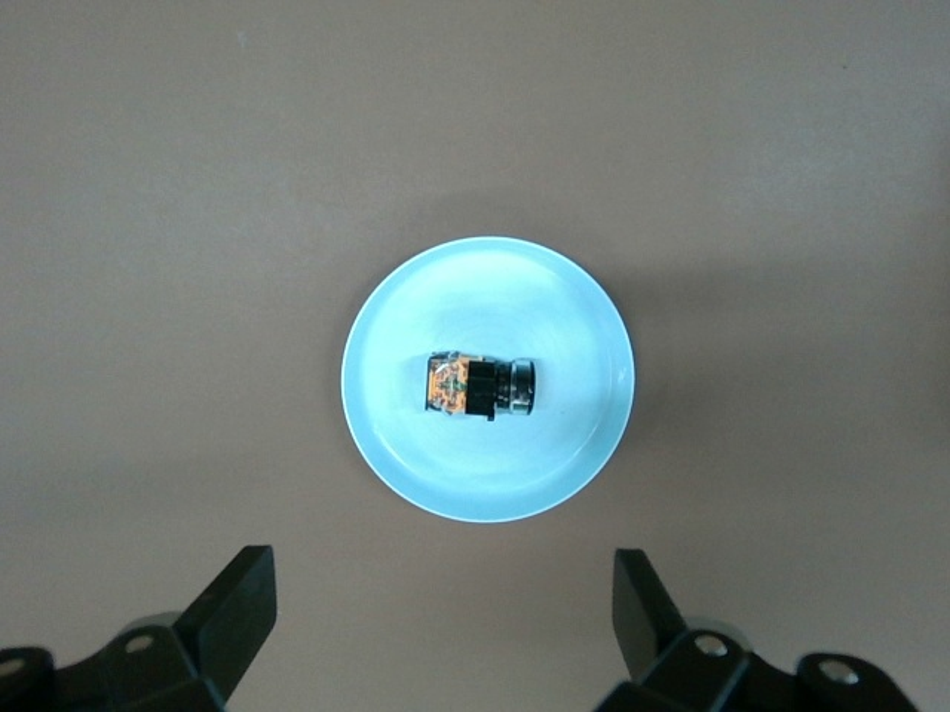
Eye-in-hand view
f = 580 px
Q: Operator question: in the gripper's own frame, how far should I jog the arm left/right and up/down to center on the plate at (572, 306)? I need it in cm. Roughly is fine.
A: 7 centimetres right, 8 centimetres up
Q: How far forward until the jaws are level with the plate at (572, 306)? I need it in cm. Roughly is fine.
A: 21 centimetres
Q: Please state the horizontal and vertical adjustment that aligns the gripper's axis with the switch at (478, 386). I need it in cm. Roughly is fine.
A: 1 centimetre right, 3 centimetres up
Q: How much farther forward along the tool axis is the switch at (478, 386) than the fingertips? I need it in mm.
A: 190 millimetres
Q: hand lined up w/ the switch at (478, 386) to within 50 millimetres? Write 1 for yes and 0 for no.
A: 1
